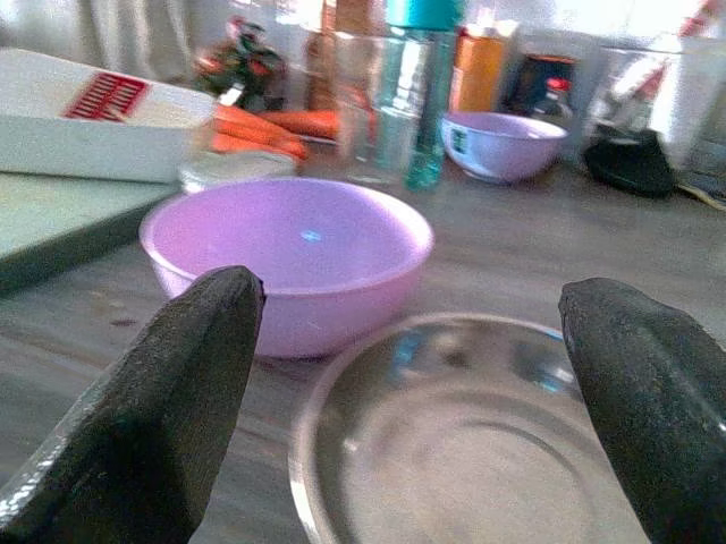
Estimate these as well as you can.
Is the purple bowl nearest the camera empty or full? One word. Empty
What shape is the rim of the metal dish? It's round.
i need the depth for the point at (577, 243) It's about 364 mm away.
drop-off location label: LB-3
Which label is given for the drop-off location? The drop-off location label is LB-3.
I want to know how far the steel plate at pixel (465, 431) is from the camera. I'd estimate 173 mm.
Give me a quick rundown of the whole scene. Wrist view of a cluttered tabletop, with two dark gripper fingers at the left and right edges. Up front are a purple bowl and a shiny metal dish. Behind them are a white box with a red label, some orange items, clear and teal containers, another purple bowl and assorted clutter near a curtain.
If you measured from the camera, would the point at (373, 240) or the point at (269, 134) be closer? The point at (373, 240), by the look of it.
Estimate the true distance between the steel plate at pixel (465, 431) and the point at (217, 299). Around 128 mm, point to point.
